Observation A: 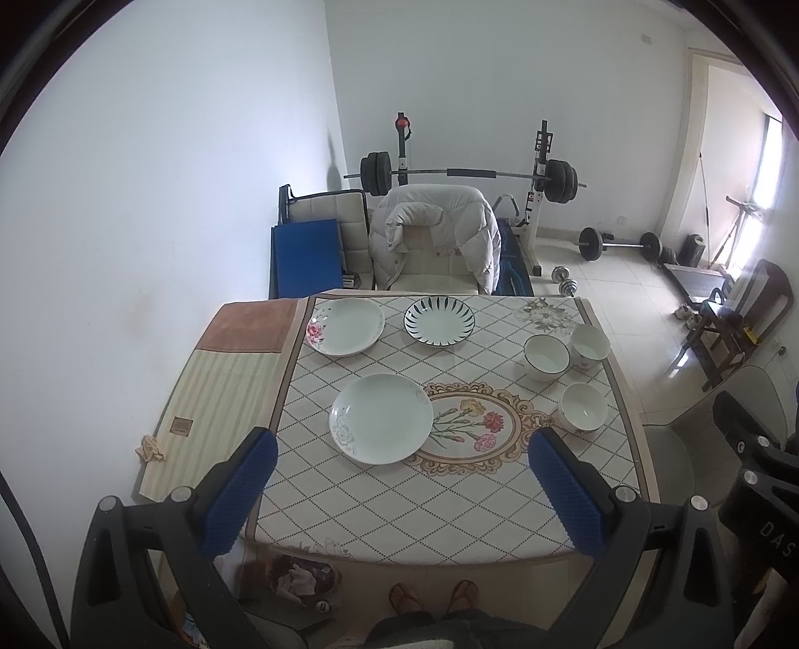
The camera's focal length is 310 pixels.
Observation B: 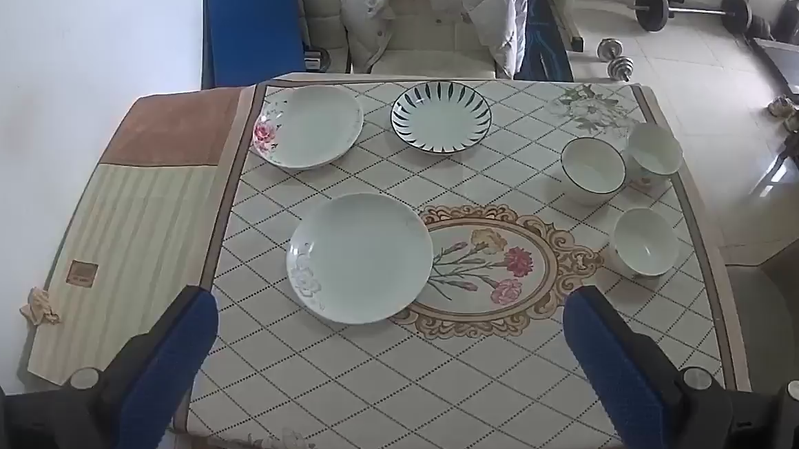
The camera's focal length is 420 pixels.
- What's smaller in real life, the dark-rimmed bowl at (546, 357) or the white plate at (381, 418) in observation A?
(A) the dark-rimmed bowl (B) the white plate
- (A)
